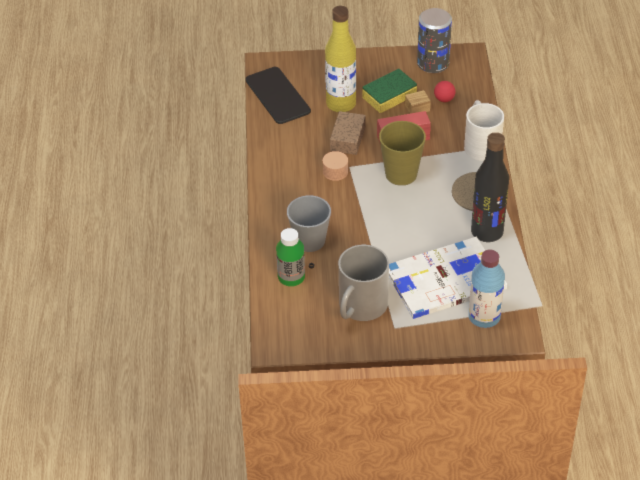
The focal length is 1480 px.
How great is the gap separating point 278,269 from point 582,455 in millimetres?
1003

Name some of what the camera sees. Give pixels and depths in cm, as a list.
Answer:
- sponge [388, 90]: 294.0 cm
- mug [363, 283]: 249.9 cm

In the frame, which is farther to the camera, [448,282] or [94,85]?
[94,85]

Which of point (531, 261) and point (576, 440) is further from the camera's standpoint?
point (531, 261)

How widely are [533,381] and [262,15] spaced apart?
2320 millimetres

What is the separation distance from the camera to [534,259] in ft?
11.984

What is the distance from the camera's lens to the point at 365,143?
2881mm

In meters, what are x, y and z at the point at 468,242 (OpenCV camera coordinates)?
(0.269, 0.005, 2.676)

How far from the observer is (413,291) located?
8.524ft

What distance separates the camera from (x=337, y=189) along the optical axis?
9.172ft

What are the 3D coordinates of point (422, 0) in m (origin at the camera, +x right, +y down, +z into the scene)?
(0.302, -0.706, 4.362)

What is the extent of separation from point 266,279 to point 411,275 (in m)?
0.259

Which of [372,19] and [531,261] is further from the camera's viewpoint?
[372,19]

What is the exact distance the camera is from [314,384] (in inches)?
87.10

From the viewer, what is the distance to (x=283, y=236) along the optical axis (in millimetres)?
2566

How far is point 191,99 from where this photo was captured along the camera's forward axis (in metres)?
4.080

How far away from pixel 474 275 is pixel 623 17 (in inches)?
80.04

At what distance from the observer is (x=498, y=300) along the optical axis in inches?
98.93
